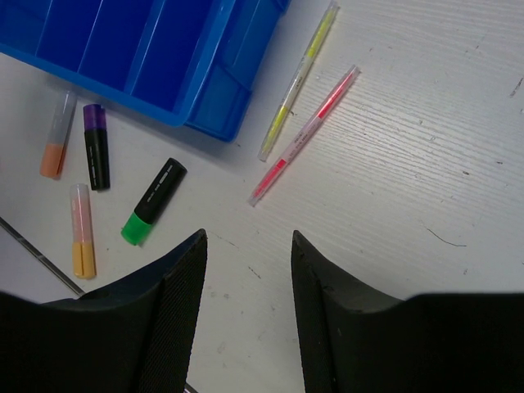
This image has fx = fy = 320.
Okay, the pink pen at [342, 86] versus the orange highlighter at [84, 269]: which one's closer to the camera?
It's the pink pen.
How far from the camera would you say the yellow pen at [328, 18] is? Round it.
Roughly 28 centimetres from the viewpoint.
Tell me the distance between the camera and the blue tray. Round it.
I'd estimate 32 centimetres.
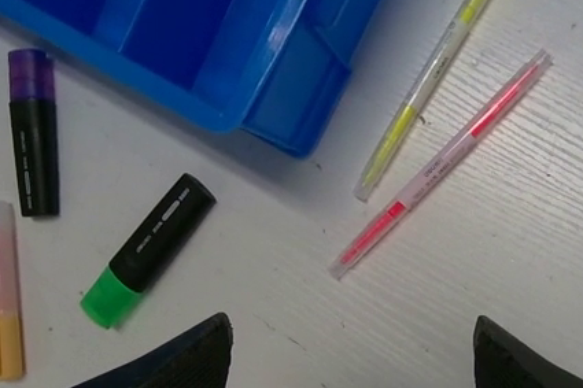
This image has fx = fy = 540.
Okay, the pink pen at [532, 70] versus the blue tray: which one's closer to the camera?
It's the pink pen.
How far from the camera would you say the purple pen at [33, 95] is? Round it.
Roughly 33 centimetres from the viewpoint.
